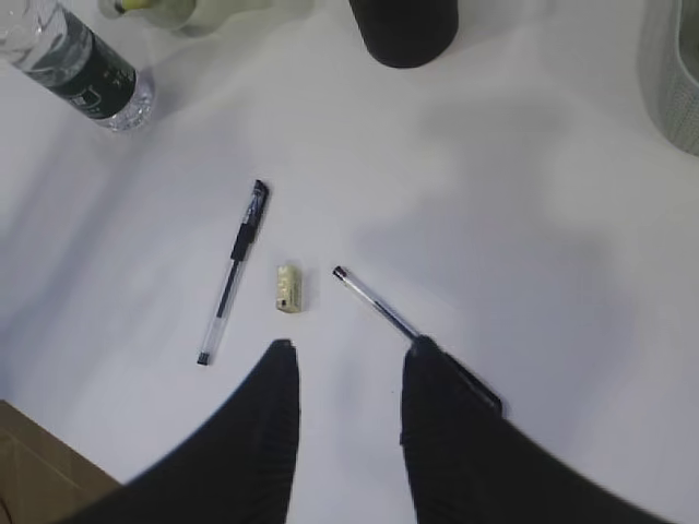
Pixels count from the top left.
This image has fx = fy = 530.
| Euclidean distance to the eraser from fingertips (millimetres) | 272 |
